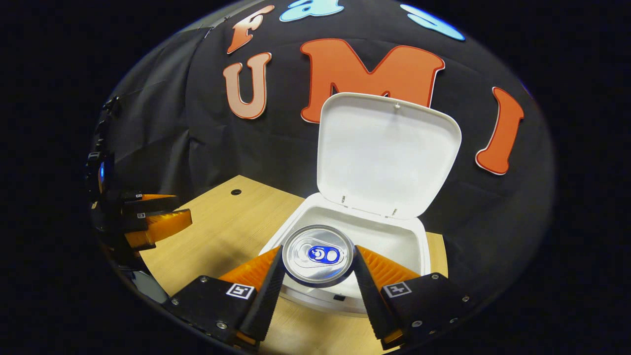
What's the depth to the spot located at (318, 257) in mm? 118
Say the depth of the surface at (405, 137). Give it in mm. 169
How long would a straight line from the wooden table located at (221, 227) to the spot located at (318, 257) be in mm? 524
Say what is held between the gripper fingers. A silver drink can with a blue tab is between the gripper fingers.
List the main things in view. drink can, white bin with open lid, wooden table, colourful letters, black backdrop, gripper fingers
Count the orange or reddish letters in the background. There are four orange or reddish letters.
